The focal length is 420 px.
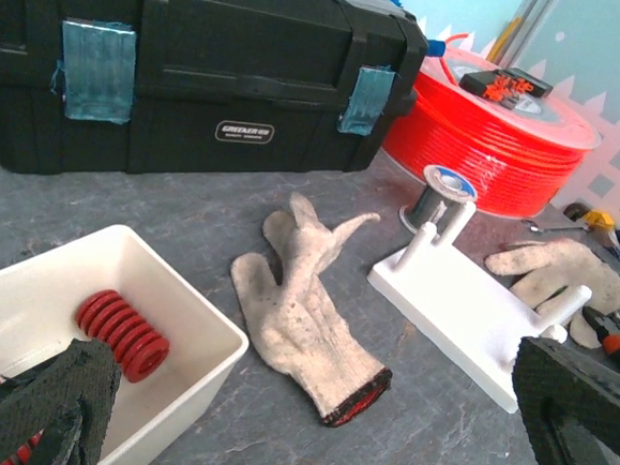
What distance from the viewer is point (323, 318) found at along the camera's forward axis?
31.5 centimetres

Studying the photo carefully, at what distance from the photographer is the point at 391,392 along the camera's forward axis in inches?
11.94

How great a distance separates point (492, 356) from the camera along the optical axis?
1.124 ft

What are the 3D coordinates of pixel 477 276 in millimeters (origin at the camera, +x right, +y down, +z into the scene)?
(171, 45, 422)

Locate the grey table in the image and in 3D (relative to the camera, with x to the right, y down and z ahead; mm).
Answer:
(289, 444), at (-12, 129, 253)

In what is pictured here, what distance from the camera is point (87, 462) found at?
0.282ft

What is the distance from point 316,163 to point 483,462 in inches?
13.49

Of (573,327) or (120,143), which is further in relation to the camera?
(573,327)

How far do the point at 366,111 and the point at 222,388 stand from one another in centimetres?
31.4

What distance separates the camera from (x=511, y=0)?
0.721 meters

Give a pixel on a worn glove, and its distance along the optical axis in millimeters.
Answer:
(305, 315), 296 millimeters

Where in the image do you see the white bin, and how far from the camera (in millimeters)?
(182, 401), 184 millimeters

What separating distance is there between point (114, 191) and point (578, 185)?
29.09 inches

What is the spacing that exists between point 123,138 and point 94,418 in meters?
0.324

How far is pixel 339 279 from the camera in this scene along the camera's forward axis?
1.247 feet

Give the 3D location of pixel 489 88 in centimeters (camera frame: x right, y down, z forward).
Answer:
(23.3, -18.7, 53.5)

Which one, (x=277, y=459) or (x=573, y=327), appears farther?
(x=573, y=327)

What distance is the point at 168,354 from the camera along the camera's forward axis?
0.258 m

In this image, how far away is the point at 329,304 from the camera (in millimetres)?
330

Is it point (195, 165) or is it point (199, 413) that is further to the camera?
point (195, 165)
